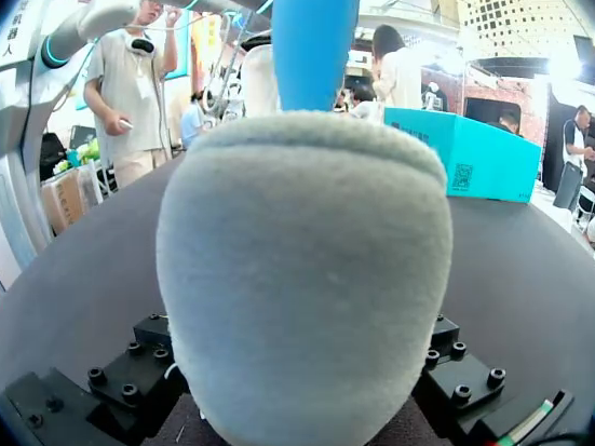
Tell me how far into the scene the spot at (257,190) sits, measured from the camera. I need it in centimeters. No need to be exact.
The depth is 4 centimeters.

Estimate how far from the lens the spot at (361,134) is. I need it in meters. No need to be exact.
It's roughly 0.04 meters from the lens.

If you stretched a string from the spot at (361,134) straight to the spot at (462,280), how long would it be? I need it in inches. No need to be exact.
About 8 inches.

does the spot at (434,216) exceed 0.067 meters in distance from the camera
No.

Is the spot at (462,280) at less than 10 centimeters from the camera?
No.

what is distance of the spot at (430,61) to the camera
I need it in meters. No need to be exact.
I'd say 4.00 meters.

